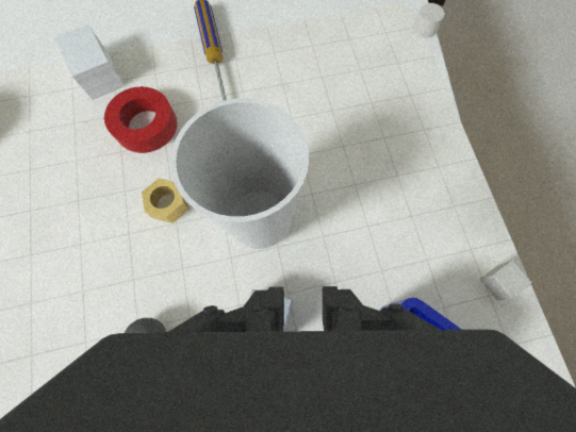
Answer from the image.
**Question:** Estimate depth: the cap at [428, 20]. Measure in cm.
**Answer:** 34.7 cm.

**Question:** How far off is pixel [226, 53] from whoever took this picture in cm?
**Answer:** 36.3 cm.

**Question:** I need to know which of the block at [505, 281] and the nut at [157, 195] is farther from the camera.
**Answer:** The nut.

**Question:** Is it more than 30 cm from the camera to pixel [185, 153]? Yes or no?
**Answer:** No.

